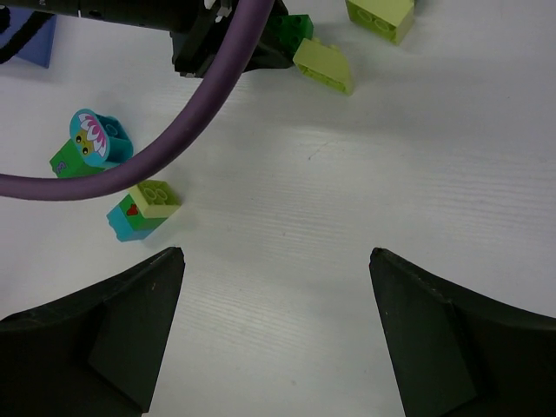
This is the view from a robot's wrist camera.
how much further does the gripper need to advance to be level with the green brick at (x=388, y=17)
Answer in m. Roughly 0.178 metres.
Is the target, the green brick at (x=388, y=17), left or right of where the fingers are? I'd say right.
